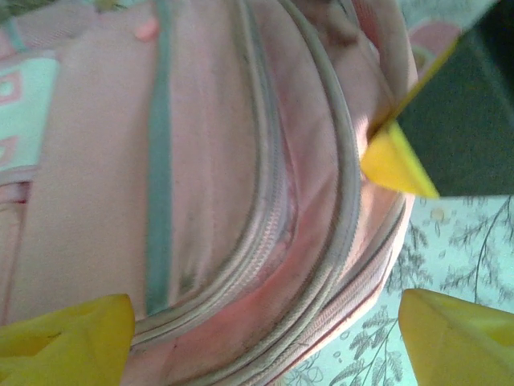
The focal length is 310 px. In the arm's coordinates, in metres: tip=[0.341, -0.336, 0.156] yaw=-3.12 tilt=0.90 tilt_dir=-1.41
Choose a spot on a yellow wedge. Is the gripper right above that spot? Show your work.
Yellow wedge: at (397, 161)
Going straight down, the gripper lands at: (276, 313)
Offset right in the picture ≈ 0.050 m
Offset up in the picture ≈ 0.054 m
Picture right, in the arm's axes = (cos(yaw), sin(yaw)) = (cos(-3.12), sin(-3.12)) = (-1.000, -0.022)
Picture up, in the arm's axes = (-sin(yaw), cos(yaw)) = (0.022, -1.000)
Move = offset right * picture right + offset up * picture up = 0.050 * (-1.000, -0.022) + 0.054 * (0.022, -1.000) = (-0.049, -0.055) m
Goal = tip + move = (0.341, -0.336) + (-0.049, -0.055) = (0.292, -0.391) m
Distance to move = sqrt((-0.049)^2 + (-0.055)^2) = 0.074 m
Lined up (within 0.02 m)? 0.074 >= 0.02, so no
